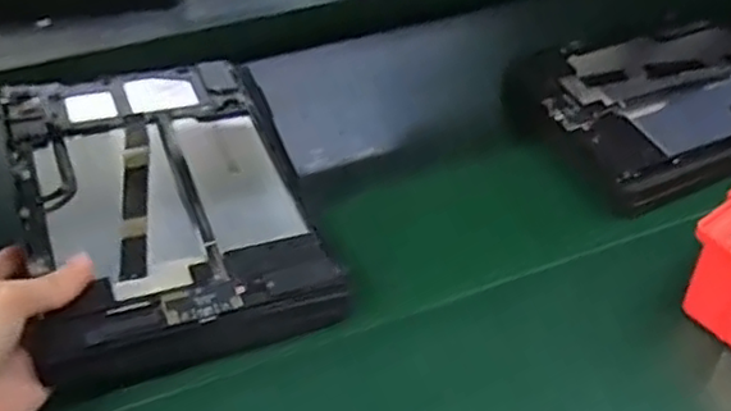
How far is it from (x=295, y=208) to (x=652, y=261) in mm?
210

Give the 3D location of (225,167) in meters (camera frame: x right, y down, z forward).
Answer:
(-0.084, -0.023, 0.507)

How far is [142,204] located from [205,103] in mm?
107

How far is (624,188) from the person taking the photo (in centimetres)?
47.4

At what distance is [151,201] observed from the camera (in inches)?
18.88

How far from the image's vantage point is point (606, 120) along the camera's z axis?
1.692 ft

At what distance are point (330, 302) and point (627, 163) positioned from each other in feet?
0.686

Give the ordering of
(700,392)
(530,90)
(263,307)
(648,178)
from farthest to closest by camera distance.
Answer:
(530,90), (648,178), (263,307), (700,392)

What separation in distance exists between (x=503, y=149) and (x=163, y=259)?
23.1 cm

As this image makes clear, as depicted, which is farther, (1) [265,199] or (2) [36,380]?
(1) [265,199]

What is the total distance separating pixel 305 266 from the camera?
1.441 ft

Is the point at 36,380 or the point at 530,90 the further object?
the point at 530,90

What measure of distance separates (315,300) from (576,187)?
0.179 m

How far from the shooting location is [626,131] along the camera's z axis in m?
0.506

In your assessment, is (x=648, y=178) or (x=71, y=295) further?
(x=648, y=178)

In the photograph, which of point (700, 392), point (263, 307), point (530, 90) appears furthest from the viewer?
point (530, 90)

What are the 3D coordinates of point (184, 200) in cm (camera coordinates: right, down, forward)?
(-10.3, -0.2, 47.7)

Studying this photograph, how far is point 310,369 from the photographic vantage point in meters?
0.421

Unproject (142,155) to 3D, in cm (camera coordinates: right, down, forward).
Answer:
(-13.5, -2.9, 51.2)

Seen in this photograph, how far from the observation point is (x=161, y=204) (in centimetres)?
47.6

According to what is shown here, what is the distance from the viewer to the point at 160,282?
0.429m

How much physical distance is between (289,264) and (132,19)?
0.396 m

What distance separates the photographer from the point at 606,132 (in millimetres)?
508
